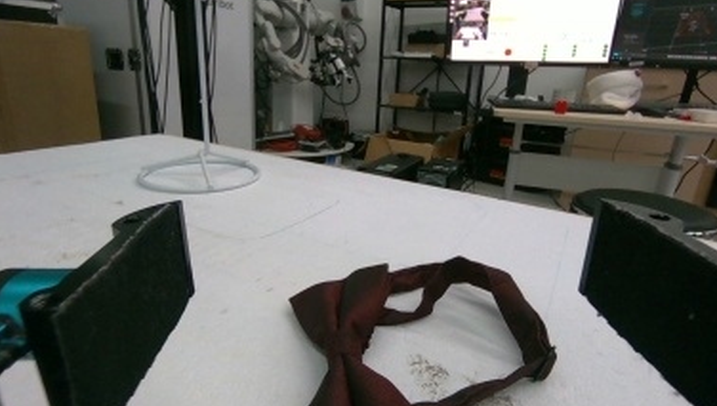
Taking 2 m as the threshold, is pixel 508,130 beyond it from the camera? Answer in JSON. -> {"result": true}
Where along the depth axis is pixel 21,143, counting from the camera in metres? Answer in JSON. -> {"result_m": 1.68}
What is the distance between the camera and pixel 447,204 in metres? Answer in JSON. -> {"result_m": 0.42}
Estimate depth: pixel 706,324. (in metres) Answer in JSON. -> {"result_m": 0.07}
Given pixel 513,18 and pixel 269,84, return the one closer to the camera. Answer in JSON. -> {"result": "pixel 513,18"}
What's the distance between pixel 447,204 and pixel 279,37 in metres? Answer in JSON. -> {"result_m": 3.04}
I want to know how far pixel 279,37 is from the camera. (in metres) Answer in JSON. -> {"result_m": 3.10}
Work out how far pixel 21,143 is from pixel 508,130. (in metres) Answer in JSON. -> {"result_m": 2.67}
